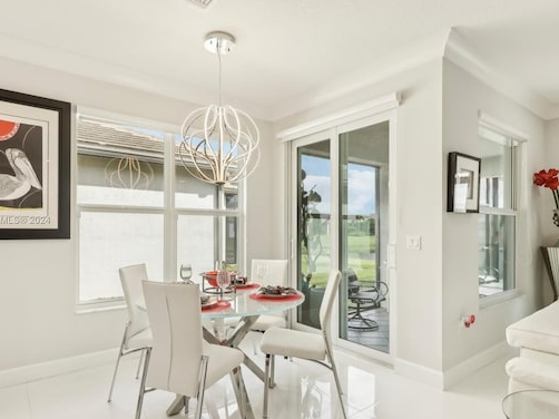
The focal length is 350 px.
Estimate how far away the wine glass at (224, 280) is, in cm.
252.7
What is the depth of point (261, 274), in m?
3.426
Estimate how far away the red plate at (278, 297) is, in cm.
243.8
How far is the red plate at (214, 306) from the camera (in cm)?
218.6
